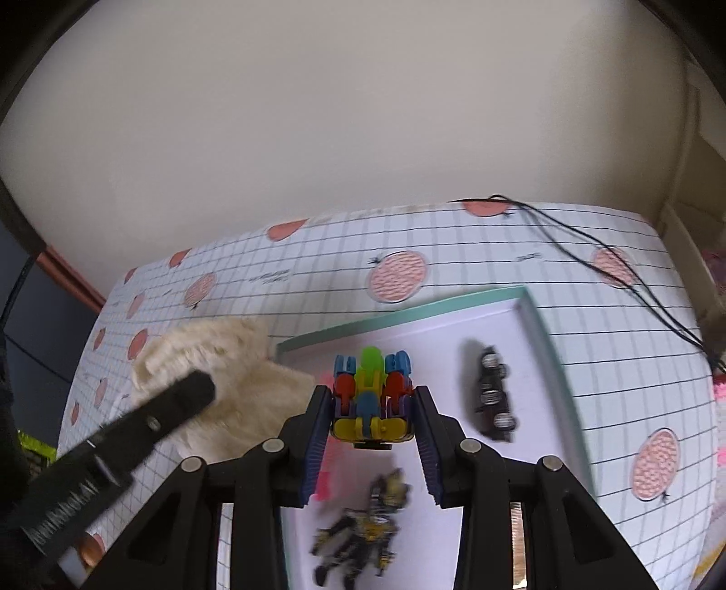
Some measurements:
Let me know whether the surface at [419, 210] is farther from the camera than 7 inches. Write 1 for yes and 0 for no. 1
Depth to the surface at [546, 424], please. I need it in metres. About 0.169 metres from the camera.
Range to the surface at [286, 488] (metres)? Somewhere near 0.063 metres.
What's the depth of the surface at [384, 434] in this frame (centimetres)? Depth: 10.1 centimetres.
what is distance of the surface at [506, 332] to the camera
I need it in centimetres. I'd say 21.7 centimetres.
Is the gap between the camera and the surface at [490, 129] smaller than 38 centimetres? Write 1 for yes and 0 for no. 1
